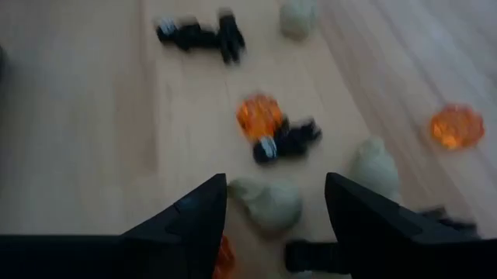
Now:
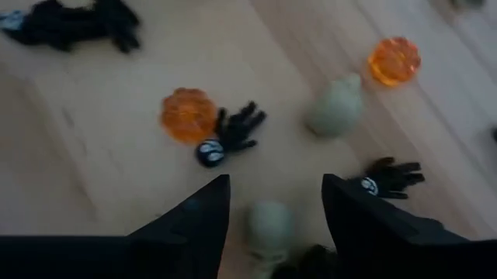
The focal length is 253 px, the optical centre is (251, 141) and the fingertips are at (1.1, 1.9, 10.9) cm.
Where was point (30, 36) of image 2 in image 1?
[169, 38]
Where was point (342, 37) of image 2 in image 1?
[408, 99]
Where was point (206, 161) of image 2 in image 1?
[259, 157]
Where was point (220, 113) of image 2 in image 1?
[284, 121]
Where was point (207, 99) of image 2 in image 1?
[276, 104]
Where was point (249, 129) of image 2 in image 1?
[304, 140]
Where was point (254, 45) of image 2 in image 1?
[328, 85]
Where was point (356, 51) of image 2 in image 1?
[419, 113]
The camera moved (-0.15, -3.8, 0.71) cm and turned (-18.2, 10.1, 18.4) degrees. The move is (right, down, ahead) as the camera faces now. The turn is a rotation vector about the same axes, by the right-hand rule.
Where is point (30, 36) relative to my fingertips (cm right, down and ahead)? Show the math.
Same point in image 1: (169, 38)
Lens distortion: small
Without the rotation = (169, 38) rotated by (18.2, -10.1, -18.4) degrees = (39, -37)
Disparity in y = -37 - 36 = -73 px
Pixels from centre = -37 - 141 = -178 px
Depth = (focal length * move down - pixels from centre * move ahead) / disparity = (253 * (-3.8) - (-178) * 0.71) / (-73) = (-961.4 - (-126.38)) / (-73) = -835.02 / (-73) = 11.4 cm
Right of the camera: about -10.1 cm
Down from the camera: about -4.8 cm
From the fingertips = (right, down, depth) - fingertips = (-10.1, -4.8, 11.4) - (1.1, 1.9, 10.9) = (-11.2, -6.7, 0.5) cm
Between the fingers? no
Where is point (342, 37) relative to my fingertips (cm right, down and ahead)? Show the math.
Same point in image 1: (408, 99)
Lens distortion: small
Without the rotation = (408, 99) rotated by (18.2, -10.1, -18.4) degrees = (334, -28)
Disparity in y = -28 - 37 = -65 px
Pixels from centre = -28 - 141 = -169 px
Depth = (focal length * move down - pixels from centre * move ahead) / disparity = (253 * (-3.8) - (-169) * 0.71) / (-65) = (-961.4 - (-119.99)) / (-65) = -841.41 / (-65) = 12.9 cm
Right of the camera = (x - centre x) * depth / focal length = (342 - 251) * 12.9 / 253 = 4.6 cm
Down from the camera = (y - centre y) * depth / focal length = (37 - 141) * 12.9 / 253 = -5.3 cm
From the fingertips = (right, down, depth) - fingertips = (4.6, -5.3, 12.9) - (1.1, 1.9, 10.9) = (3.5, -7.2, 2.0) cm
Between the fingers? no
